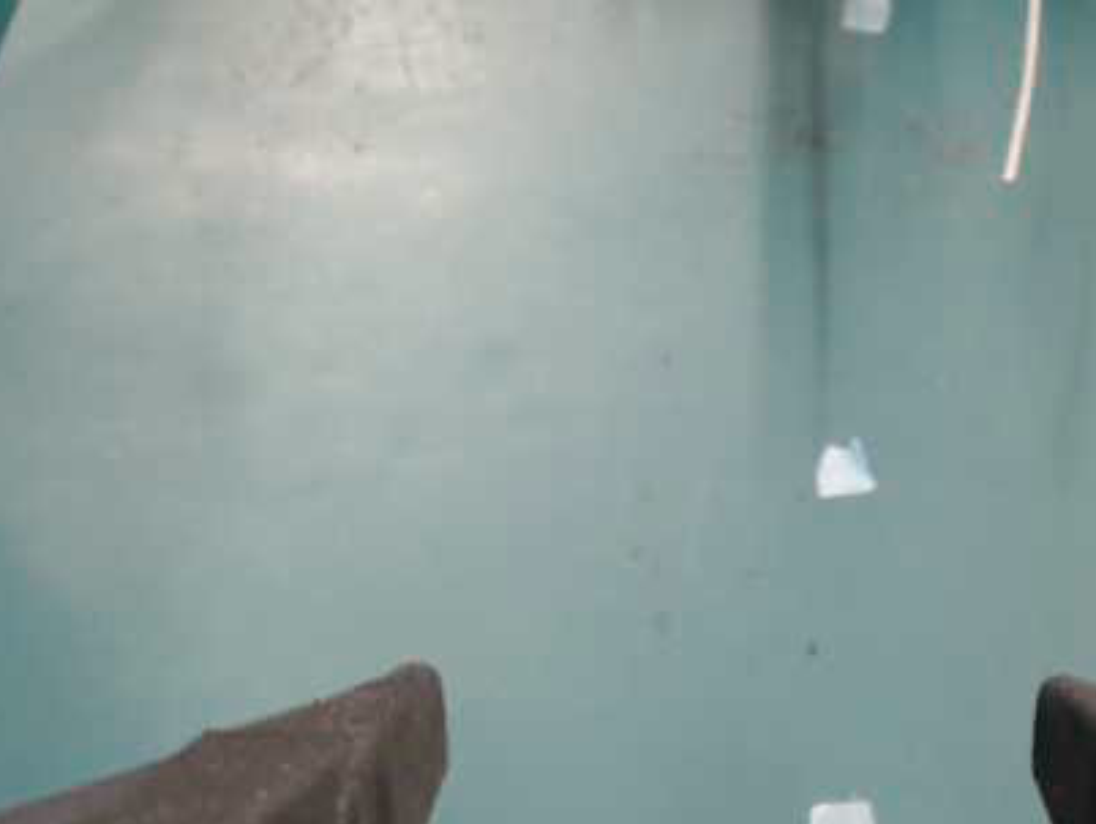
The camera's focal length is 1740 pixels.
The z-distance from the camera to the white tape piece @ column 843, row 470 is 0.293 metres.
